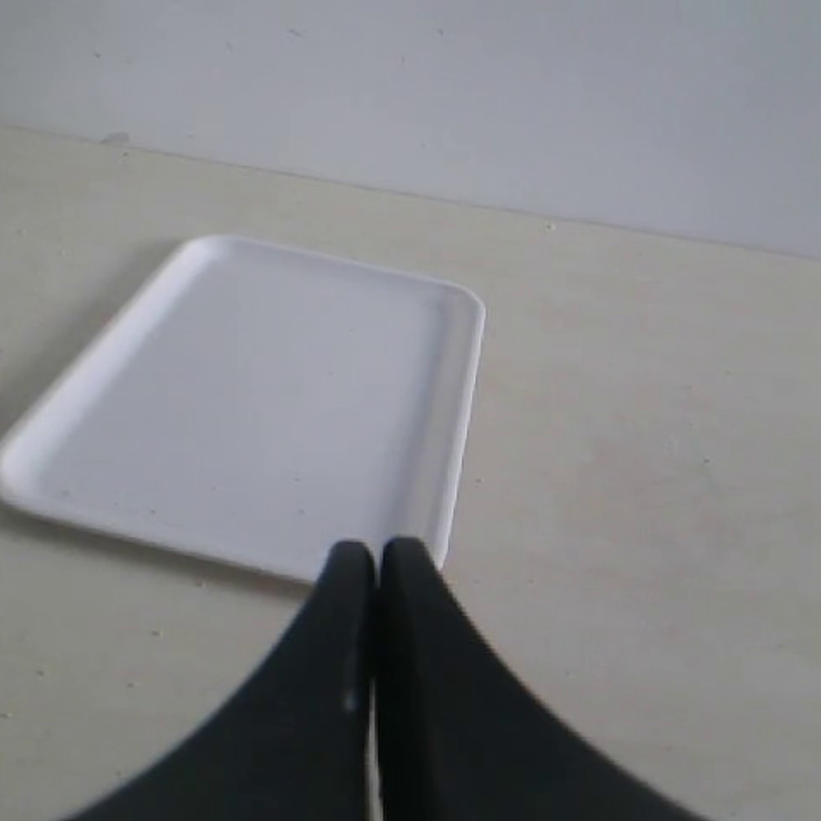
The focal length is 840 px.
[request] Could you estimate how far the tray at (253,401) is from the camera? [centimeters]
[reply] 42.6
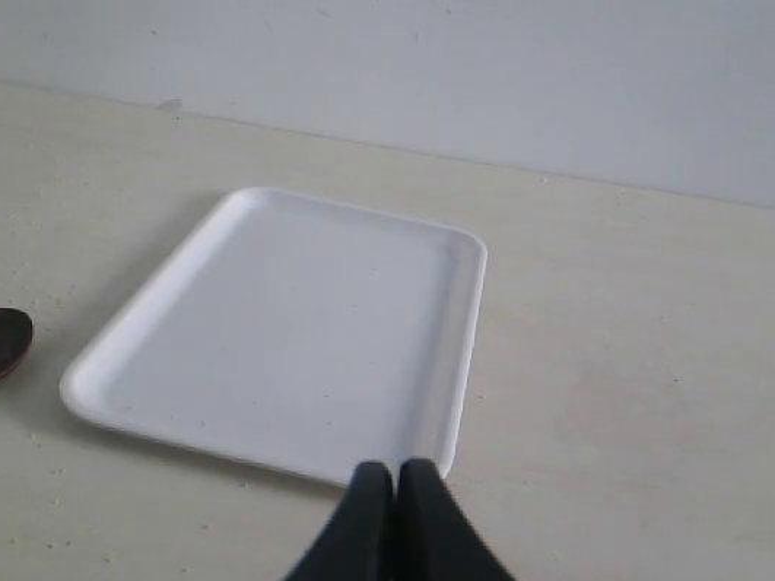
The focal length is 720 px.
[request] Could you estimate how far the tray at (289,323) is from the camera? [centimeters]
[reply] 42.9
